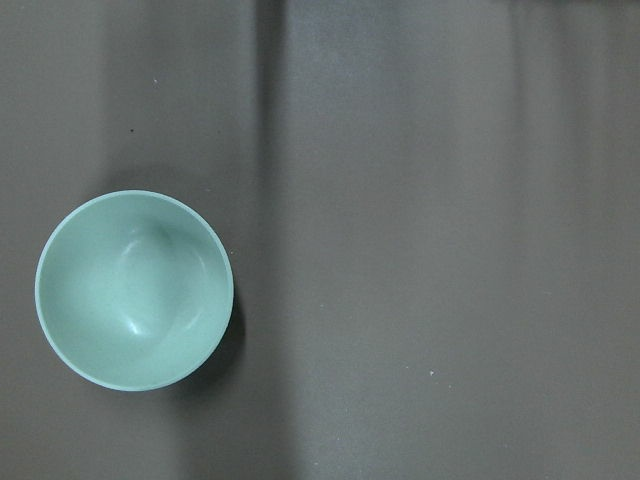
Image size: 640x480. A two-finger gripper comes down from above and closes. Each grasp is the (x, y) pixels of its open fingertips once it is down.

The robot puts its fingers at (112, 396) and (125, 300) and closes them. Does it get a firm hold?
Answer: Yes

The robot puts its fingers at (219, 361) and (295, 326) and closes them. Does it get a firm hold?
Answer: No

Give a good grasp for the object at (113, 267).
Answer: [[123, 183], [139, 242]]

